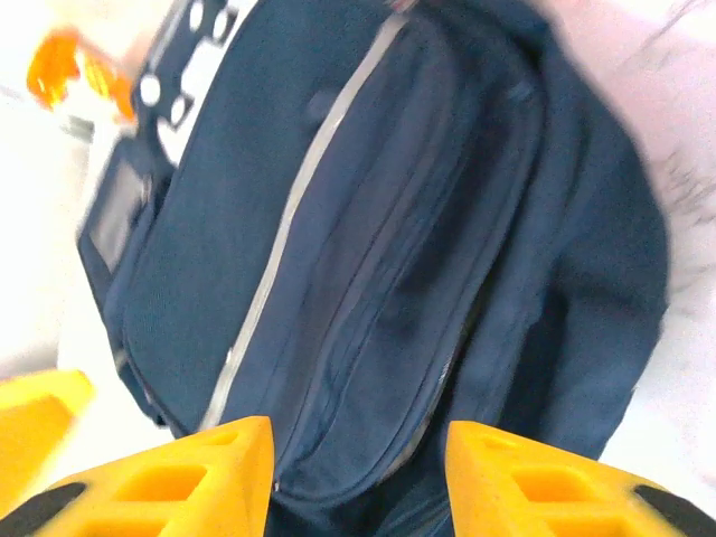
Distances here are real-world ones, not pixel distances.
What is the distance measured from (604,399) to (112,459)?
0.50 metres

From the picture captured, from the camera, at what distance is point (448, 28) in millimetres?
170

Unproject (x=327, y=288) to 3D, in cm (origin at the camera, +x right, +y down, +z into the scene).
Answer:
(-1.3, 0.7, 18.4)

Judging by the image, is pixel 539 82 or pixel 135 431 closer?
pixel 539 82

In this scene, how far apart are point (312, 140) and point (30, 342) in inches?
26.47

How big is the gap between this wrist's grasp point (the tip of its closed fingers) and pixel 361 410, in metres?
0.10

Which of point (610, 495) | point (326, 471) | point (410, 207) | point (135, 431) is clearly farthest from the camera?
point (135, 431)

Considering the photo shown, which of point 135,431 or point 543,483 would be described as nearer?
point 543,483

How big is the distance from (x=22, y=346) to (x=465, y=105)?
0.73 metres

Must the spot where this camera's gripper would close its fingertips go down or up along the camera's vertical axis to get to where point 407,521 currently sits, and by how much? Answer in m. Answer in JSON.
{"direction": "down", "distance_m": 0.069}

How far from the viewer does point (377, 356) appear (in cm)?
18.0

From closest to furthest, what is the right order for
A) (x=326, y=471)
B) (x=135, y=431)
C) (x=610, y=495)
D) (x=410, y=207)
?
(x=610, y=495) < (x=410, y=207) < (x=326, y=471) < (x=135, y=431)

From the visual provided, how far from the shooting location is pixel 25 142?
26.81 inches

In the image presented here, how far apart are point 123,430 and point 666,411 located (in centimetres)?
48.8

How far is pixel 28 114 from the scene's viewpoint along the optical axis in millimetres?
689

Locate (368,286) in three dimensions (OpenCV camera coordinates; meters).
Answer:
(0.004, 0.006, 0.171)

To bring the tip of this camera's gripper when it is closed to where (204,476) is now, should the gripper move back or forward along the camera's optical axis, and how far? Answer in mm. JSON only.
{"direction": "back", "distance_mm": 25}

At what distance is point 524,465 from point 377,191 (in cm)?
11.8

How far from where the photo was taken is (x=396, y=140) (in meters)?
0.17

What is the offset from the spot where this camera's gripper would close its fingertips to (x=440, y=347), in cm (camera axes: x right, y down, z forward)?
(3.1, -0.7, 7.5)

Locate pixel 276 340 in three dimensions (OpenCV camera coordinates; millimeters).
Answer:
(-37, 31, 202)

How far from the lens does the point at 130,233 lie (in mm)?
338

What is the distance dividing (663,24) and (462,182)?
0.17 metres

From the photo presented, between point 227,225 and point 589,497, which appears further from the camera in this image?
point 227,225

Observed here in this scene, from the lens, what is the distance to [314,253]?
0.19 m

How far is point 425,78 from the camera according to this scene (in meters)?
0.16

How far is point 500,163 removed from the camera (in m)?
0.17
